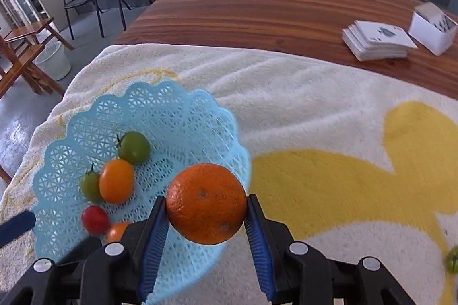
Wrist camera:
Input: Scanning the photo from left to right, which object comes up first: the red tomato at (95, 221) or the orange fruit at (205, 197)?
Output: the red tomato
Input: From the camera's view, which side of the red tomato at (95, 221) should I push, left or right, to slide it toward the orange fruit at (205, 197)?
Output: left
Input: Were both items moved onto the same ray from the camera without changing their distances, which would be the occluded one, the red tomato at (95, 221) or the orange fruit at (205, 197)?
Output: the red tomato
Input: When painting this scene from back to front, would the orange fruit at (205, 197) be painted after the red tomato at (95, 221)?
Output: yes
